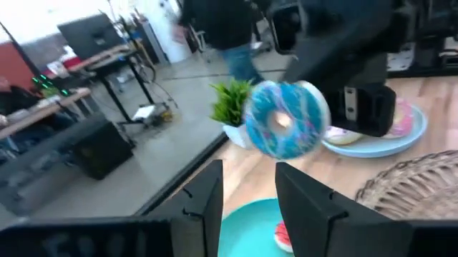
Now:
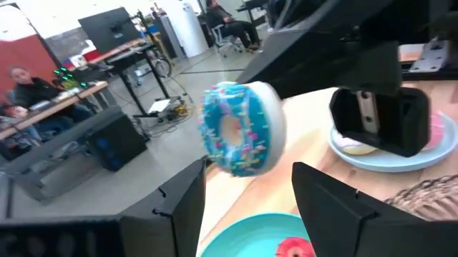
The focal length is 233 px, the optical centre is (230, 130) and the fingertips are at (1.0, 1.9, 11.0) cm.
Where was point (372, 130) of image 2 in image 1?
[353, 118]
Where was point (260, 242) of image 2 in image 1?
[258, 225]
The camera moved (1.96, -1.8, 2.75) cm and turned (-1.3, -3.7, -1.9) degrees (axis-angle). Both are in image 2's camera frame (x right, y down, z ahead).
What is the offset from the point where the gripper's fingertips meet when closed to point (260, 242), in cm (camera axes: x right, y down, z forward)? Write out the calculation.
Match in image 1: (258, 225)
Lens distortion: small
Corrected for the turn = (258, 225) rotated by (1.3, 3.7, 1.9) degrees = (270, 221)
Disparity in y = 221 - 242 = -21 px
Pixels from centre = 221 - 130 = 91 px
Depth = (focal length * move down - pixels from centre * move ahead) / disparity = (233 * (-1.8) - 91 * 2.75) / (-21) = (-419.4 - 250.25) / (-21) = -669.65 / (-21) = 31.9 cm
Right of the camera: about 4.1 cm
Down from the camera: about 15.5 cm
Offset = (right, down, depth) - fingertips = (4.1, 15.5, 31.9) - (1.0, 1.9, 11.0) = (3.1, 13.6, 20.9) cm
Would the fingertips close on that exact spot? no
